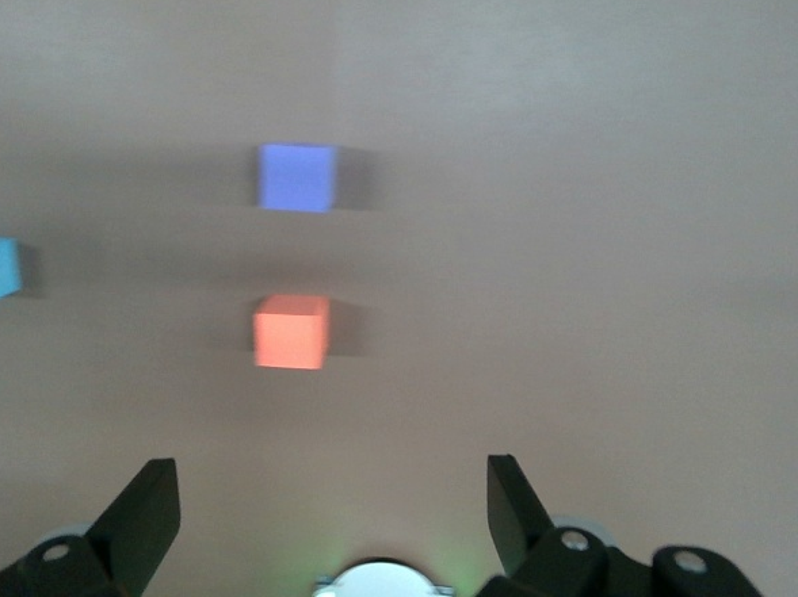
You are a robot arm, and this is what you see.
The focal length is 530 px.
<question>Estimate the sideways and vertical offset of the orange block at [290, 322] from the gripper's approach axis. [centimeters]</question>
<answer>Go 6.4 cm left and 3.2 cm down.</answer>
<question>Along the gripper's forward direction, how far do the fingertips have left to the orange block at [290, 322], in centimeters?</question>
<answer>About 36.8 cm.</answer>
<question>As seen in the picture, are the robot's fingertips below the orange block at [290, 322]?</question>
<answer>Yes.</answer>
